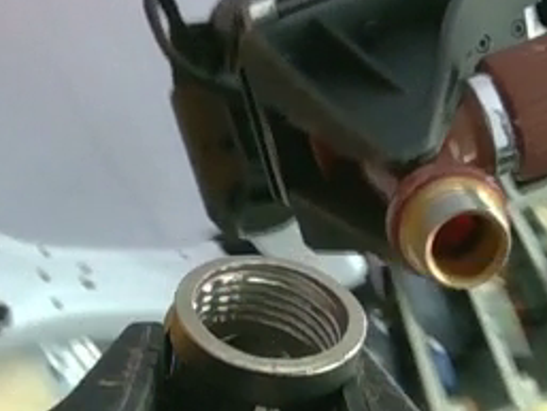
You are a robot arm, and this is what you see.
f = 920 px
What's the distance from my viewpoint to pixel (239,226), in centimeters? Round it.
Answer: approximately 44 cm
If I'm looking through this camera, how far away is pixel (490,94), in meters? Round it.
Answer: approximately 0.25 m
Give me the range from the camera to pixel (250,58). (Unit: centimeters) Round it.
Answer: approximately 28 cm
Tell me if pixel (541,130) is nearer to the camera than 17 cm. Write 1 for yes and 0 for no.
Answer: 0
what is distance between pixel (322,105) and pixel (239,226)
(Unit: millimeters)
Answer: approximately 203 mm
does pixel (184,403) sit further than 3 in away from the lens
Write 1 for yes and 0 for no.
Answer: 1
